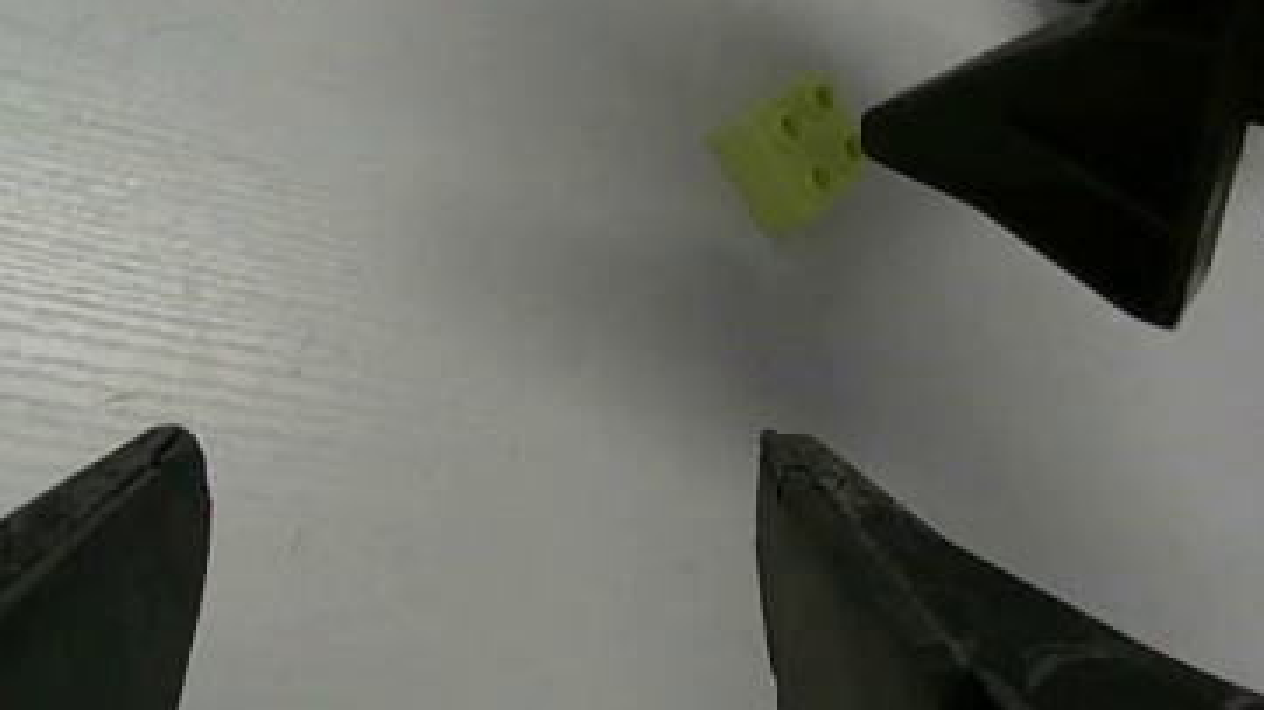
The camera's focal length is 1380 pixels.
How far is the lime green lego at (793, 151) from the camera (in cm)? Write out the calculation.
Physical size ≈ 3.1 cm
Opposite edges: (766, 103), (825, 207)
Size in the image = √((825 − 766)² + (207 − 103)²) = 120 px
Distance = focal length × physical size ÷ size in the image = 1380 × 3.1 ÷ 120 = 35.6 cm
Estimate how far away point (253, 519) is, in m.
0.30
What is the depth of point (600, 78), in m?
0.36
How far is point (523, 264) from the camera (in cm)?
34.0
